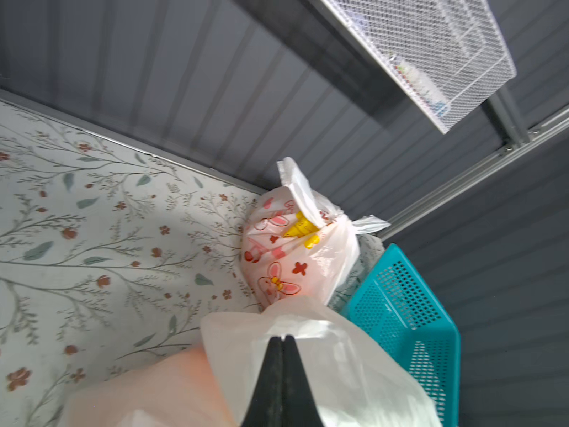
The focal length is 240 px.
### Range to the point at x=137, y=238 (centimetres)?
I'd estimate 35.1 cm.

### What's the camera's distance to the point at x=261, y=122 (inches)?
About 19.1 in from the camera.

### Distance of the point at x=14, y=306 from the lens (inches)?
The point at x=14, y=306 sits about 9.5 in away.

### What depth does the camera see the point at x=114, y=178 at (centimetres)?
It's roughly 37.6 cm from the lens.

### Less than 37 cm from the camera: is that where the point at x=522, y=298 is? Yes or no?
No.

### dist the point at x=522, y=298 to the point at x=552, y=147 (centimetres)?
roughly 35.4 cm

